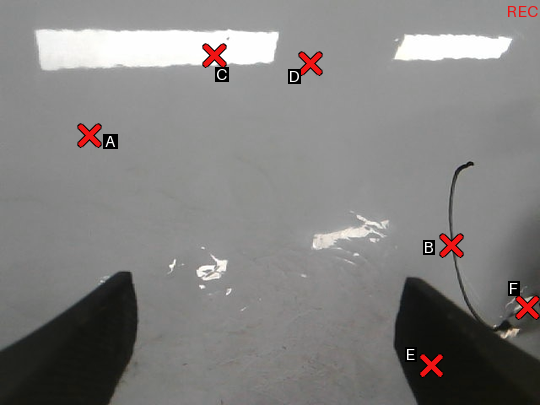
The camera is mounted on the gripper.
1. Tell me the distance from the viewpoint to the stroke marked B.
27.1 centimetres
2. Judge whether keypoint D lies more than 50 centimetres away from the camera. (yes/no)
no
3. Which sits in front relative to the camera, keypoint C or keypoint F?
keypoint C
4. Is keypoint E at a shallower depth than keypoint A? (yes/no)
yes
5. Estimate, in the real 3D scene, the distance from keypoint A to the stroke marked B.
22.4 centimetres
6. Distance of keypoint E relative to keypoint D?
19.2 centimetres
